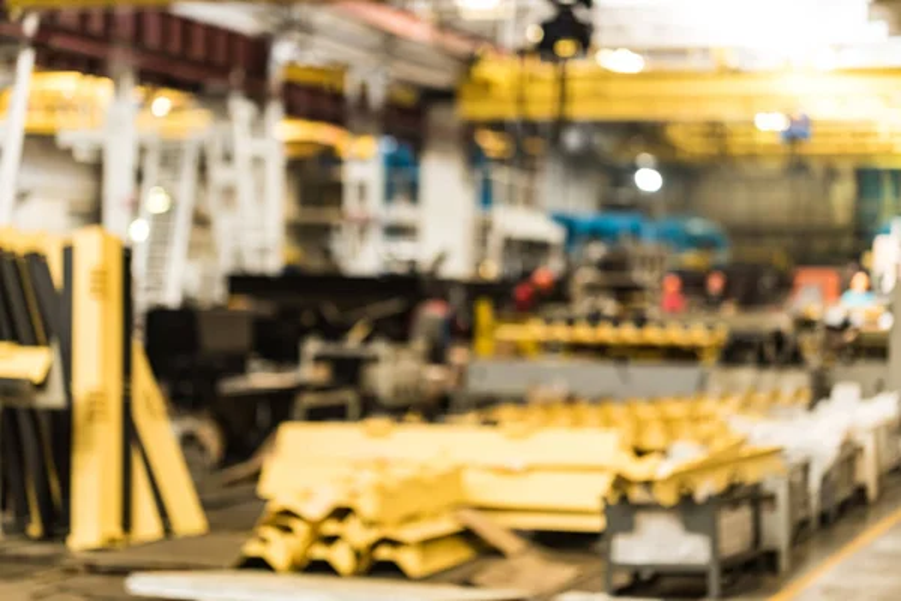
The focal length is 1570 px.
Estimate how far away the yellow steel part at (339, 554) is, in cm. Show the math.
Edge pixels: (310, 546), (370, 566)
Actual size ≈ 32.5 cm
Size in the image = √((370 - 310)² + (566 - 546)²) = 63 px
Distance = focal length · actual size / size in the image = 1570 · 32.5 / 63 = 809.9 cm
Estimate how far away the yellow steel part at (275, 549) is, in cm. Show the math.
Edge pixels: (245, 542), (305, 564)
Actual size ≈ 32.9 cm
Size in the image = √((305 - 245)² + (564 - 542)²) = 64 px
Distance = focal length · actual size / size in the image = 1570 · 32.9 / 64 = 807.1 cm
